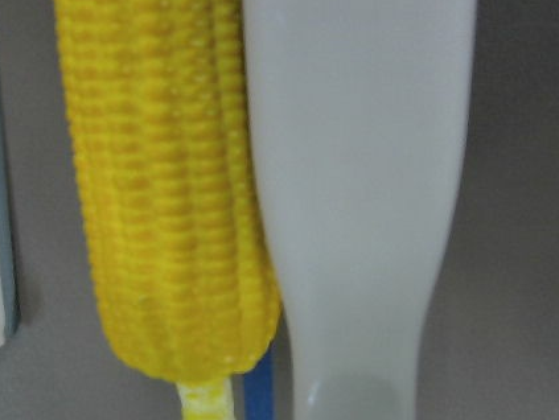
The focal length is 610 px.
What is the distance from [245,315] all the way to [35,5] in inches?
4.36

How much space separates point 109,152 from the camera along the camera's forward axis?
122 mm

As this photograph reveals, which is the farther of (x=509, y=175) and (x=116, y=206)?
(x=509, y=175)

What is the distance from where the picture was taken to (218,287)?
126mm

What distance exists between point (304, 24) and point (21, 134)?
0.415ft

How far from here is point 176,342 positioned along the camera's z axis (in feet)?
0.425

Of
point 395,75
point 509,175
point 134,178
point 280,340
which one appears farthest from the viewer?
point 280,340

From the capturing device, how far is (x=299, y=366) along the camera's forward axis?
0.107 meters

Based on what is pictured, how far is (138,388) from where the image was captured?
20.8 centimetres

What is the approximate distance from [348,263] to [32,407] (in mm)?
172

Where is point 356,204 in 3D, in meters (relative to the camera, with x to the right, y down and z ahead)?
(0.012, -0.001, 0.099)

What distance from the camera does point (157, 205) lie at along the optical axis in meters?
0.122

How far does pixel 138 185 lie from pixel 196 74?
0.025 metres

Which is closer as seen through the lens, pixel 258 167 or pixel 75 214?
pixel 258 167

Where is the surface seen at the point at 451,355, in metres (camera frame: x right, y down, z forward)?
(0.050, 0.043, 0.176)

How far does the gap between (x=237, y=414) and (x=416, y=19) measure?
0.150m

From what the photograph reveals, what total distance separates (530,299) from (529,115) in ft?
0.165

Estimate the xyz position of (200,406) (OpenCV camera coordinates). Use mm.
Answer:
(-18, 46, 141)

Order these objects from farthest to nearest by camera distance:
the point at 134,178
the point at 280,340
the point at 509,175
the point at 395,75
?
1. the point at 280,340
2. the point at 509,175
3. the point at 134,178
4. the point at 395,75

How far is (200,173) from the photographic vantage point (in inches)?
4.75

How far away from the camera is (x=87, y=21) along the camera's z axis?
116 mm

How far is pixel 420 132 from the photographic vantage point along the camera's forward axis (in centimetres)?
9.7
